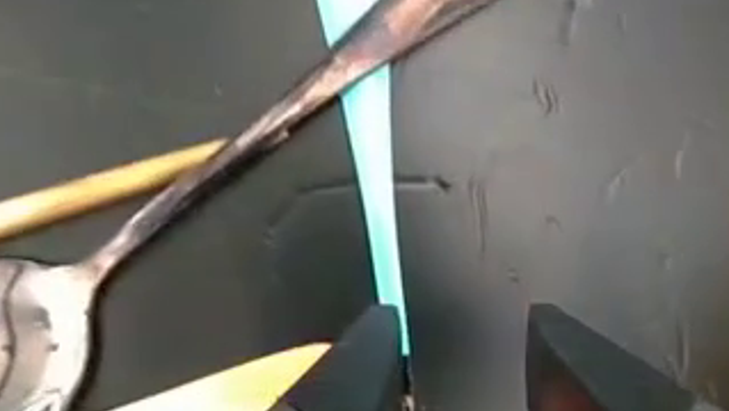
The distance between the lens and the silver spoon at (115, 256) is 0.148 m.
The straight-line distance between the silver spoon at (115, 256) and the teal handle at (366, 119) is 0.057 m.
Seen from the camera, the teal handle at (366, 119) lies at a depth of 0.151 m.
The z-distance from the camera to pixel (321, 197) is 0.150 m.
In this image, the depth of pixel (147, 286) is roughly 0.149 m.
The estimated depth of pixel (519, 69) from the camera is 0.152 m.
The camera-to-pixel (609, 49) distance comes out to 0.153 m.
